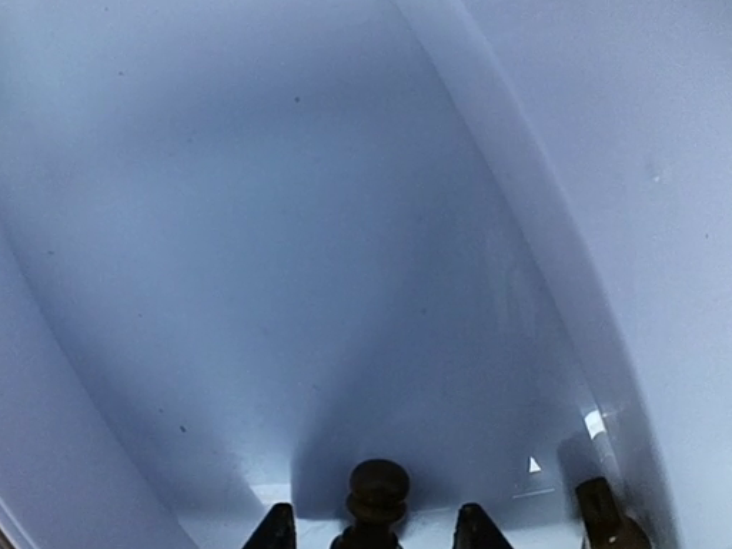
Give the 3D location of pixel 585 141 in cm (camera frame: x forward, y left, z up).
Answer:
(7.8, -3.9, 2.4)

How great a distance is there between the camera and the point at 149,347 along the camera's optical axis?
9.3cm

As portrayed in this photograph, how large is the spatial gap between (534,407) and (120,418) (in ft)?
0.292

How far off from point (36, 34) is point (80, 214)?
0.044 metres

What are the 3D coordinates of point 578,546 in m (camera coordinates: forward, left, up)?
(0.093, -0.049, -0.064)

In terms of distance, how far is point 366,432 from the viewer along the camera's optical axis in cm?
9.2

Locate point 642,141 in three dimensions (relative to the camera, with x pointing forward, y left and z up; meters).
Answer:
(0.077, -0.051, 0.024)

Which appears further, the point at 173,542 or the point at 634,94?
the point at 173,542

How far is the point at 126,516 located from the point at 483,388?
8.1cm

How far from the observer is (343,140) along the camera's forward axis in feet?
0.270

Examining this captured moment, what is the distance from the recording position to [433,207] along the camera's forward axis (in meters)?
0.083

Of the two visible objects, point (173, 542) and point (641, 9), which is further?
point (173, 542)

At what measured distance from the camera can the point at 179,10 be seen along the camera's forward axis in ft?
0.262

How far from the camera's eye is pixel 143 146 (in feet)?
0.280

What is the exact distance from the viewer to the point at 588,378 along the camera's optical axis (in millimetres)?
86

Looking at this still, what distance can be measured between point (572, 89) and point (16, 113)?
0.385ft

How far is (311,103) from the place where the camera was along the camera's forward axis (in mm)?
81

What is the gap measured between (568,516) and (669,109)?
0.088 metres

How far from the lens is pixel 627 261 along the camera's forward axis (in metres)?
0.082

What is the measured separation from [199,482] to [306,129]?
0.260 feet
